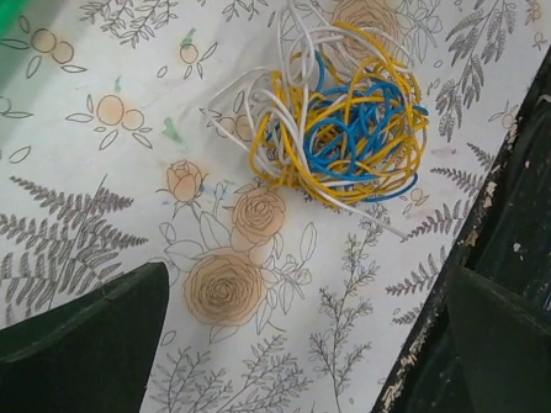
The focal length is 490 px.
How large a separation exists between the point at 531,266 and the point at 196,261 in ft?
0.704

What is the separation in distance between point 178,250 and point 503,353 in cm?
16.5

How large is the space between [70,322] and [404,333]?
8.65 inches

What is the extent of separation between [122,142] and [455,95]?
177 mm

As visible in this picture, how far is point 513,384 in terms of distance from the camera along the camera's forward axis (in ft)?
0.317

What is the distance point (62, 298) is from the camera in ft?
0.734

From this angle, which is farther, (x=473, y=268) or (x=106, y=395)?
(x=473, y=268)

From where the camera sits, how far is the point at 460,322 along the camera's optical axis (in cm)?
13.2

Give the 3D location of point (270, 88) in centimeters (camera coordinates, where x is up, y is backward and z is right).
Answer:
(5.7, -23.5, -0.2)

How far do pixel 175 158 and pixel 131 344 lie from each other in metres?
0.121

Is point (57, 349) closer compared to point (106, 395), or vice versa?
point (57, 349)

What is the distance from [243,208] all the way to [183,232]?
0.102 ft

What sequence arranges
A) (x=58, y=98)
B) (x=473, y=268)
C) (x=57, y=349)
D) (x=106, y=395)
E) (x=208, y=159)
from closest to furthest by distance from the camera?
(x=57, y=349) < (x=106, y=395) < (x=58, y=98) < (x=208, y=159) < (x=473, y=268)

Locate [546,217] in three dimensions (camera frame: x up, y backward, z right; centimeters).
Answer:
(-0.7, -29.9, 17.5)

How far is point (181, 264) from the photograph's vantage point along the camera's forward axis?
0.236 meters

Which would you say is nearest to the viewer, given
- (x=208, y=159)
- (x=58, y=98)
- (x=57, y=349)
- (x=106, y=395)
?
(x=57, y=349)

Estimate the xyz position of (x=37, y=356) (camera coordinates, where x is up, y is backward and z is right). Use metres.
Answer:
(-0.025, -0.082, -0.039)

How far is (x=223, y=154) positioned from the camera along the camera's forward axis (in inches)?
9.23

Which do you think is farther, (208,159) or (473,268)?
(473,268)

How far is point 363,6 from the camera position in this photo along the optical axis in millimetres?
243

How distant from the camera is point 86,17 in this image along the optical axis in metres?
0.211

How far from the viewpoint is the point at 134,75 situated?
0.219 m

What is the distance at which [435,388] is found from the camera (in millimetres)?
296
